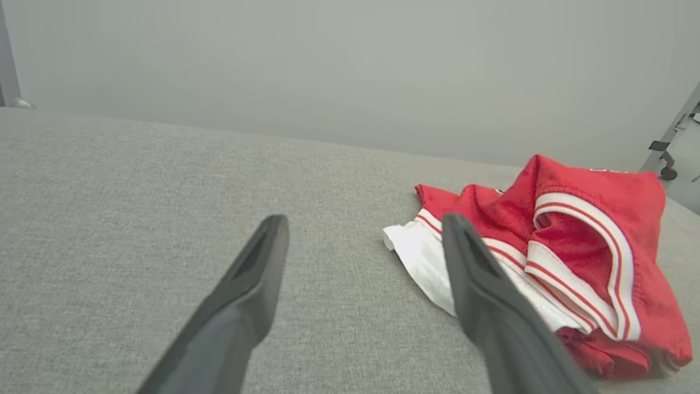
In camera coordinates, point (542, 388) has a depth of 61 mm.
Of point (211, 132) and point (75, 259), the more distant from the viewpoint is point (211, 132).
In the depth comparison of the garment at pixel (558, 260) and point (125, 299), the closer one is point (125, 299).
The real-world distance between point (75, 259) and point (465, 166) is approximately 434 mm.
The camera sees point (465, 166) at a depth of 514 mm.
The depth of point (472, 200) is 349 mm.
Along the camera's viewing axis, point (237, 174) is 355 mm out.
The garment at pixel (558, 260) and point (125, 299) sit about 276 mm from each other.
